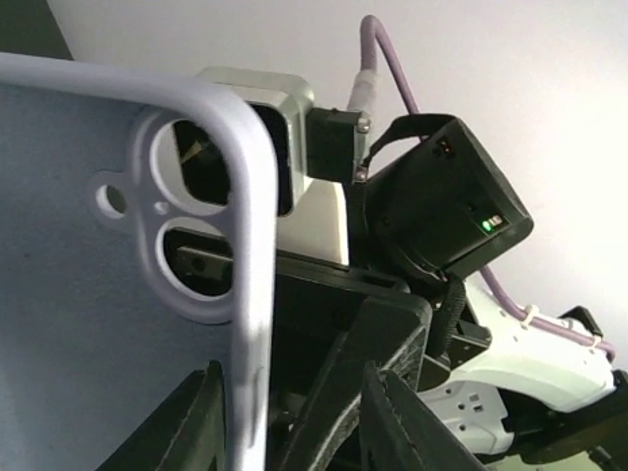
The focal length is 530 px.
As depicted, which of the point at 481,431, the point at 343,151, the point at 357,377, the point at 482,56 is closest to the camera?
the point at 357,377

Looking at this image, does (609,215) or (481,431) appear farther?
(609,215)

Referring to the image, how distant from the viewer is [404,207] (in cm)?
23.8

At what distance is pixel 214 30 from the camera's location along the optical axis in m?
0.727

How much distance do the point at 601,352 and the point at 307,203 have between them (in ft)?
1.195

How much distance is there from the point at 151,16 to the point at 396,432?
0.778 meters

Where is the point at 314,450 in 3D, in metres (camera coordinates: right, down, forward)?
(0.000, 0.050, 0.125)

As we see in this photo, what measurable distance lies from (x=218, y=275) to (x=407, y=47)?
597 millimetres

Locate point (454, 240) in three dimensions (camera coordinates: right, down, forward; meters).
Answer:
(0.062, 0.002, 0.237)

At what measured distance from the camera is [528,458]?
476mm

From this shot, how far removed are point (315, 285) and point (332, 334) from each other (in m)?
0.017

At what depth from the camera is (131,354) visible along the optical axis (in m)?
0.118

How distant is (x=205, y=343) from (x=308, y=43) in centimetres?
67.5

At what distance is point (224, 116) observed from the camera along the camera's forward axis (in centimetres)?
7.9

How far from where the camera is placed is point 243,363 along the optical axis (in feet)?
0.310

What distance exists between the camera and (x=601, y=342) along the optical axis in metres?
0.461

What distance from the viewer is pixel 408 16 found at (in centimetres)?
69.5

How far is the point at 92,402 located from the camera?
128 mm

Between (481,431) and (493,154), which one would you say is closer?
(481,431)

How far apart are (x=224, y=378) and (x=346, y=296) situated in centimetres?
7.5

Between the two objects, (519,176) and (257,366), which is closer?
(257,366)

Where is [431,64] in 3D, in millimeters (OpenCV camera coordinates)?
(156, -228, 704)

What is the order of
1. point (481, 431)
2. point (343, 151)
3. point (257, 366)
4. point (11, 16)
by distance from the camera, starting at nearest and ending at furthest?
point (257, 366) → point (343, 151) → point (481, 431) → point (11, 16)
